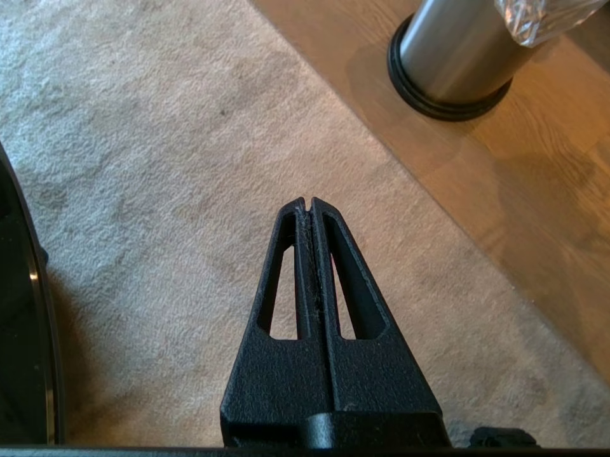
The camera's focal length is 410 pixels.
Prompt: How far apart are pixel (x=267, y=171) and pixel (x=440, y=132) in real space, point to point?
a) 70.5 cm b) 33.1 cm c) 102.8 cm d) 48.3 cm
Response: b

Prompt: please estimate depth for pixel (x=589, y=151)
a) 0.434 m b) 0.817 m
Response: b

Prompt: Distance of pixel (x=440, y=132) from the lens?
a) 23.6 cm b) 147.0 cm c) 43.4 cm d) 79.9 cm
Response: d

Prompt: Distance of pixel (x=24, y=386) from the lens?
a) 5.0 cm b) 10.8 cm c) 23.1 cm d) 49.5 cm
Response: c

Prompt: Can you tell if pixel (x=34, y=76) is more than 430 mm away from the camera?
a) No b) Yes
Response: b

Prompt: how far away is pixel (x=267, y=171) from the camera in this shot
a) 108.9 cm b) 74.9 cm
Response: b

